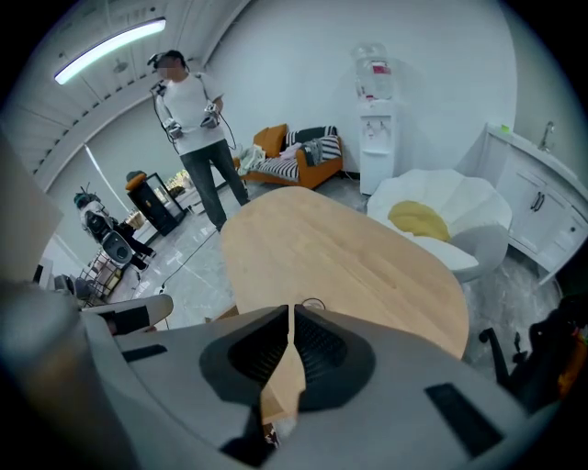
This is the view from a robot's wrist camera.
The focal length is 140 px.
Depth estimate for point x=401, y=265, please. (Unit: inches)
11.4in from the camera.
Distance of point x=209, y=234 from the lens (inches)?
Maybe 60.1in.
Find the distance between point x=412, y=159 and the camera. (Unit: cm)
92.2cm.
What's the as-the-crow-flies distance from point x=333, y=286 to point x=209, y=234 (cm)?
Estimated: 164.5cm.
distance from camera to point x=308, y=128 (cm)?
Looks like 143.0cm.
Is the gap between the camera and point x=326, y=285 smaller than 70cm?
Yep.
